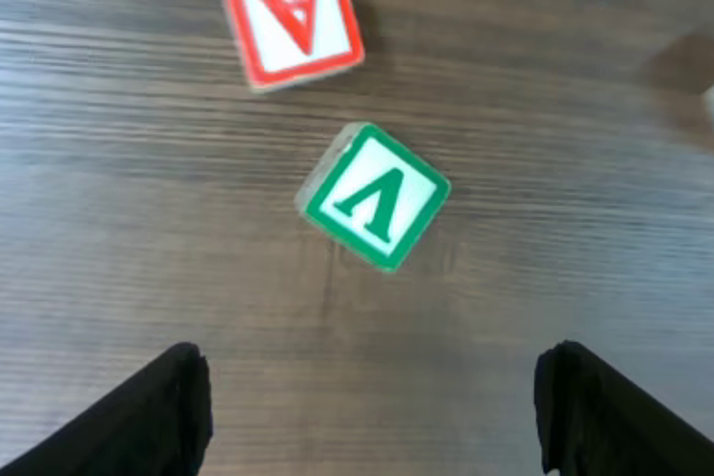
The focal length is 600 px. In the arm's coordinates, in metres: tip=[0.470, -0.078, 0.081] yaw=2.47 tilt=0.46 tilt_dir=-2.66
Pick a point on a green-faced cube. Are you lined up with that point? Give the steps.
Green-faced cube: at (371, 197)
Going straight down, the gripper lands at: (321, 261)
Gap right in the image ~ 0.010 m
Gap up in the image ~ 0.022 m
Image right, in the arm's axes = (cos(yaw), sin(yaw)) = (cos(2.47), sin(2.47)) = (-0.783, 0.622)
Image up, in the arm's axes = (-sin(yaw), cos(yaw)) = (-0.622, -0.783)
Move = gap right * image right + gap up * image up = 0.010 * (-0.783, 0.622) + 0.022 * (-0.622, -0.783) = (-0.022, -0.011) m
Goal = tip + move = (0.470, -0.078) + (-0.022, -0.011) = (0.448, -0.089) m
Distance to move = sqrt((-0.022)**2 + (-0.011)**2) = 0.025 m
Lined up (within 0.02 m)? 0.025 >= 0.02, so no
